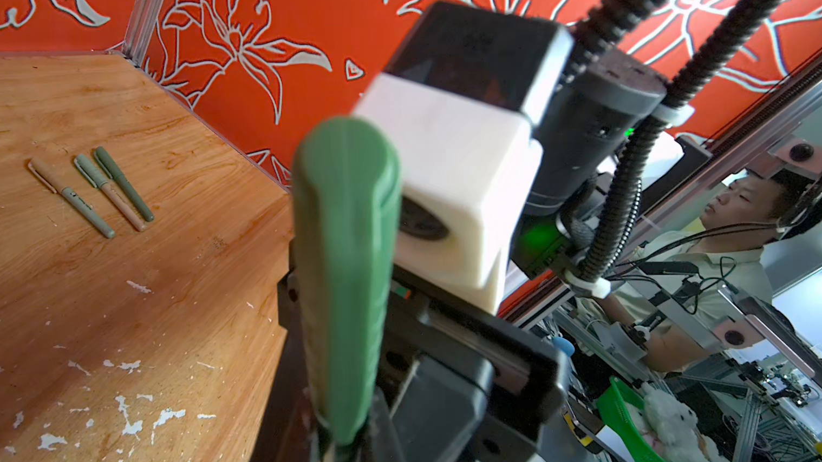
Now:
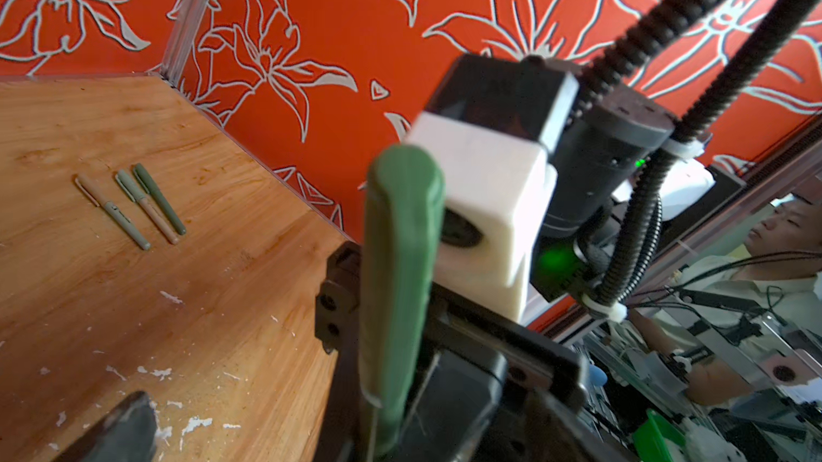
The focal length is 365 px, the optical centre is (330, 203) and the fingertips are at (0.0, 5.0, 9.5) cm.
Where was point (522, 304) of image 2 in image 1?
[498, 298]
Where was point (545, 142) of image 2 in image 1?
[527, 111]
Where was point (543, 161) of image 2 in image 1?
[525, 135]
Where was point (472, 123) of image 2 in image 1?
[439, 88]
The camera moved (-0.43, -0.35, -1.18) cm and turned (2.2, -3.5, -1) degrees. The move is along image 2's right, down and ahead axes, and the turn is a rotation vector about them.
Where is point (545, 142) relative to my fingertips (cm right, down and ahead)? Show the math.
Same point in image 1: (527, 111)
Lens distortion: small, but non-square pixels can throw off triangulation
Depth ≈ 9.2 cm
Right of the camera = (x − centre x) × depth / focal length = (545 − 330) × 9.2 / 365 = 5.4 cm
Down from the camera = (y − centre y) × depth / focal length = (142 − 203) × 9.2 / 365 = -1.5 cm
From the fingertips = (right, down, depth) − fingertips = (5.4, -1.5, 9.2) − (0.0, 5.0, 9.5) = (5.4, -6.5, -0.3) cm
Would the fingertips close on that exact spot? no
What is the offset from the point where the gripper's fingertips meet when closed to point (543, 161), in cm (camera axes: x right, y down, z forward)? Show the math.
Same point in image 1: (525, 135)
Lens distortion: small, but non-square pixels can throw off triangulation
Depth ≈ 9.1 cm
Right of the camera = (x − centre x) × depth / focal length = (543 − 330) × 9.1 / 365 = 5.3 cm
Down from the camera = (y − centre y) × depth / focal length = (161 − 203) × 9.1 / 365 = -1.0 cm
From the fingertips = (right, down, depth) − fingertips = (5.3, -1.0, 9.1) − (0.0, 5.0, 9.5) = (5.3, -6.0, -0.4) cm
Would the fingertips close on that exact spot? no
